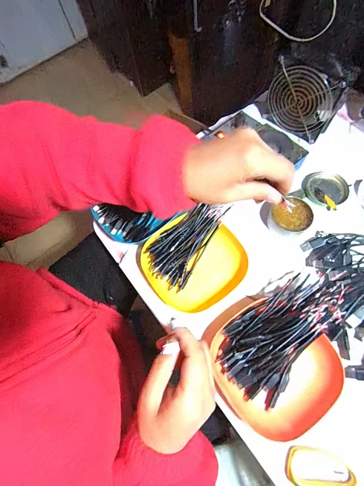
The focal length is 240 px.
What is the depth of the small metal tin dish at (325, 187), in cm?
40.3
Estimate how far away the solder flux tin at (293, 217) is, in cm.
37.7
